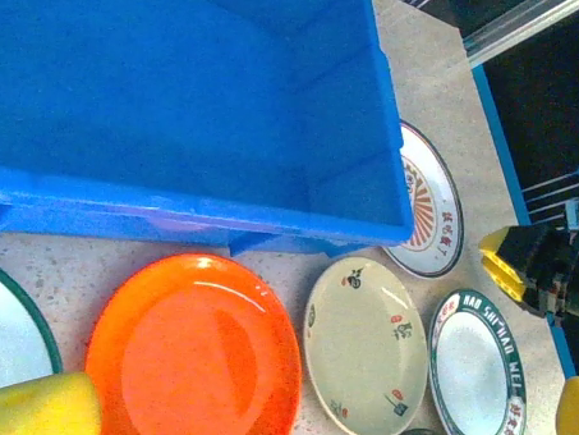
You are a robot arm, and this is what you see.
Operator: Could you estimate how far the orange plate located at (x=194, y=375) is from the camera in centimetres?
Robot: 32.4
Operator: Of the two, the surface at (x=513, y=164) and the blue plastic bin located at (x=168, y=201), which is closest to the camera?
Robot: blue plastic bin located at (x=168, y=201)
Operator: Give me the depth of the beige plate located at (x=364, y=349). Report lengths in centimetres.
Robot: 43.3
Operator: Is the surface at (x=393, y=221) more in the foreground than the surface at (x=416, y=433)?
Robot: Yes.
Operator: From the camera, how far is the surface at (x=108, y=26) in centimetres?
Robot: 35.6
